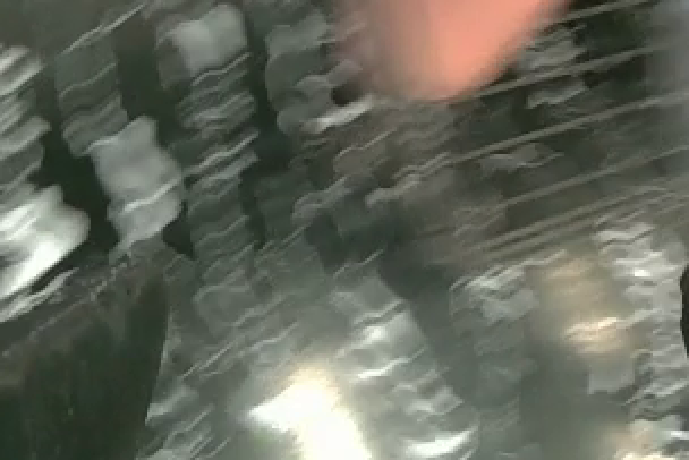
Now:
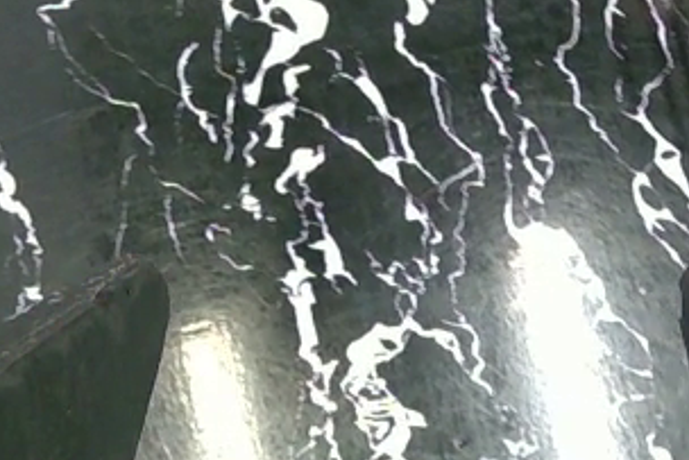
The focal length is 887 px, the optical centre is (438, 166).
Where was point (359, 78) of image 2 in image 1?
hidden
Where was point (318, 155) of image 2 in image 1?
hidden
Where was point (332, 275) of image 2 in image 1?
out of view
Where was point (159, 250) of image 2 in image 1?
out of view
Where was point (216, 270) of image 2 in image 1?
out of view
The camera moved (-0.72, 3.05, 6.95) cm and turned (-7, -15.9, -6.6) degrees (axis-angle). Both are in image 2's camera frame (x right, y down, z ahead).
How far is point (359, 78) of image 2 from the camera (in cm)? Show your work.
Match in image 1: hidden, so can't triangulate
Depth ~ 35.9 cm
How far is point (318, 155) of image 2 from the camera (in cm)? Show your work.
Match in image 1: hidden, so can't triangulate
Depth ~ 35.4 cm
